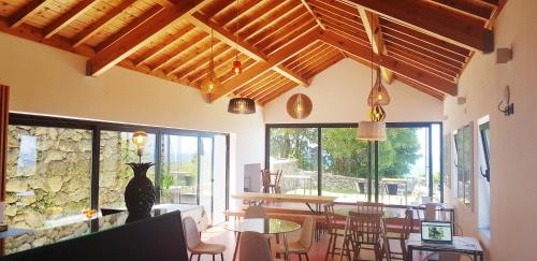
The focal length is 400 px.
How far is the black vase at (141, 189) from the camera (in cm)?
220.9
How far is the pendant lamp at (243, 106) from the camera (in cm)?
577.7
